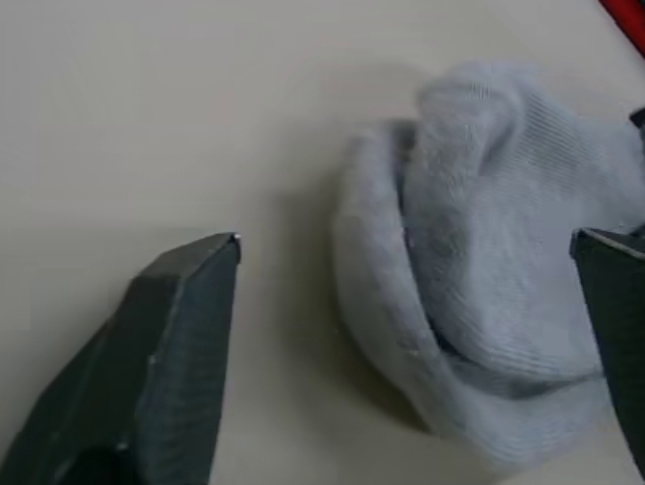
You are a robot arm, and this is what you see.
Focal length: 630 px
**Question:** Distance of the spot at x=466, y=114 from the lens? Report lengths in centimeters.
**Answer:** 10.7

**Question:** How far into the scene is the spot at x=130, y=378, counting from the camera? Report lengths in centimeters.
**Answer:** 6.1

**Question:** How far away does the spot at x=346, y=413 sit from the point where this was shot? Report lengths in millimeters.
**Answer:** 109

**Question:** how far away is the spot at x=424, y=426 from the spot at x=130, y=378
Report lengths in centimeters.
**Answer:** 6.6

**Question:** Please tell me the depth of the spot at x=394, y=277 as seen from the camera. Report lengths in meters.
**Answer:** 0.092

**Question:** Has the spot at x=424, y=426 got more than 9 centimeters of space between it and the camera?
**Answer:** yes

